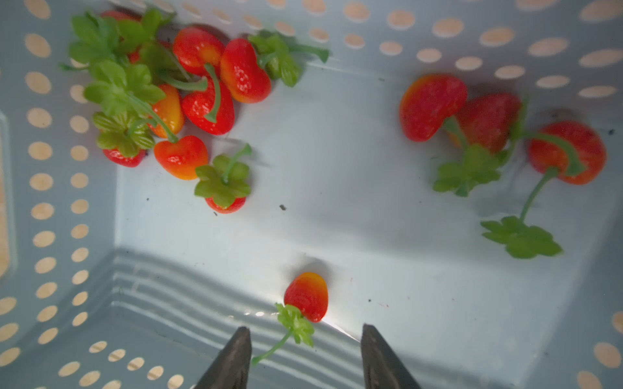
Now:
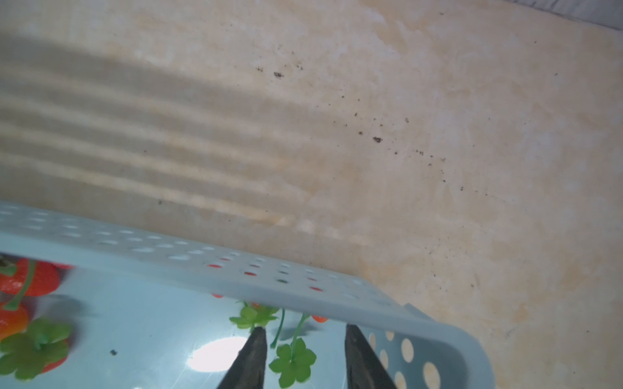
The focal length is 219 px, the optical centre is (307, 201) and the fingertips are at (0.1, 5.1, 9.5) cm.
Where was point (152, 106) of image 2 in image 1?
out of view
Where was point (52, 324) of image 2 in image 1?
[232, 162]
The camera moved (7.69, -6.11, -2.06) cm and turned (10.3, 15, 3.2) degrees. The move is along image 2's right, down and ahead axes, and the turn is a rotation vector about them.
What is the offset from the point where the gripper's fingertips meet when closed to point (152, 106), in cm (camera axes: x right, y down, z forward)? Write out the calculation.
In image 1: out of view, so can't triangulate
Depth by eye ≈ 14.3 cm
Right of the camera ≈ -10.2 cm
Down from the camera ≈ -5.8 cm
Offset = (right, down, depth) − fingertips = (-10.2, -5.8, 14.3) − (0.1, 5.1, 9.5) = (-10.3, -10.9, 4.8) cm
Would closing now pinch that exact spot? no
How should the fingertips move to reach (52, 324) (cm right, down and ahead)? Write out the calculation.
In image 1: (232, 162)
Lens distortion: small, but non-square pixels can throw off triangulation
Depth by eye ≈ 12.9 cm
Right of the camera ≈ -15.2 cm
Down from the camera ≈ 6.7 cm
Offset = (right, down, depth) − fingertips = (-15.2, 6.7, 12.9) − (0.1, 5.1, 9.5) = (-15.3, 1.6, 3.4) cm
Would closing now pinch that exact spot? no
